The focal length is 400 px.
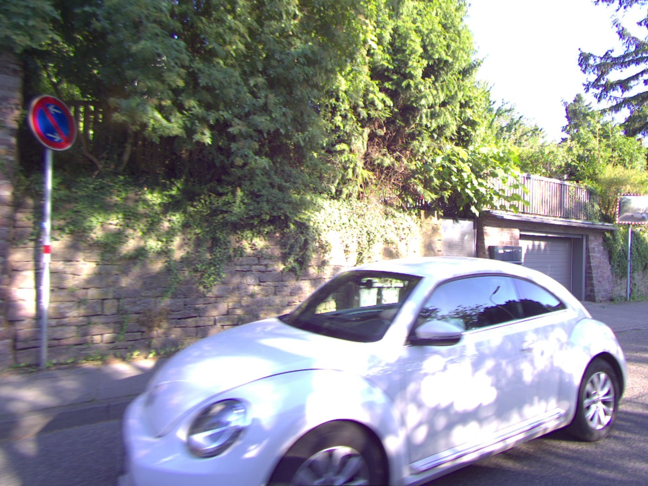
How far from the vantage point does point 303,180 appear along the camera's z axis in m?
6.54

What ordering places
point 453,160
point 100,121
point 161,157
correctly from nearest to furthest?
point 100,121
point 161,157
point 453,160

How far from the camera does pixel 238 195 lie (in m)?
5.97

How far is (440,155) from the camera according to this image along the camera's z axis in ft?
24.7

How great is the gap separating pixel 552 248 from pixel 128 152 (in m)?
11.7

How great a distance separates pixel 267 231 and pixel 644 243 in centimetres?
1460

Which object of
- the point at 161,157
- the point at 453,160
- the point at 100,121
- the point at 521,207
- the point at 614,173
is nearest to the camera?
the point at 100,121

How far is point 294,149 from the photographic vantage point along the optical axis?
6467 millimetres

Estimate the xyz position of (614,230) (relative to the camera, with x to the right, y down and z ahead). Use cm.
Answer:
(946, -39, 1235)

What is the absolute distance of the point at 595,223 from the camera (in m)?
11.6

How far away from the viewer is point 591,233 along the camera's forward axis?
12285mm

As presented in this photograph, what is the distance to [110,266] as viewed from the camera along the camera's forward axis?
5453 mm

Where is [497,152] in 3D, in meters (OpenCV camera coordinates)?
(3.58, -1.79, 8.00)

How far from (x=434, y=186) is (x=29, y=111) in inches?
253

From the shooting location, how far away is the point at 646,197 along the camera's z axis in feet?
40.0

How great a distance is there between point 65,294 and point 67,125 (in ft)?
6.58

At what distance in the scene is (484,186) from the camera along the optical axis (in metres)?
8.81

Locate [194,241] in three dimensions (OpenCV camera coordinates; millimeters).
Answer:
(-1905, -27, 6034)

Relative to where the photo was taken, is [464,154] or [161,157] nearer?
[161,157]

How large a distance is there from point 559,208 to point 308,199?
28.5 feet

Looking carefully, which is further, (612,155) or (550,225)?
(612,155)

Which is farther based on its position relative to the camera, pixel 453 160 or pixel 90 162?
pixel 453 160

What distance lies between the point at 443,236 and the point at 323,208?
133 inches
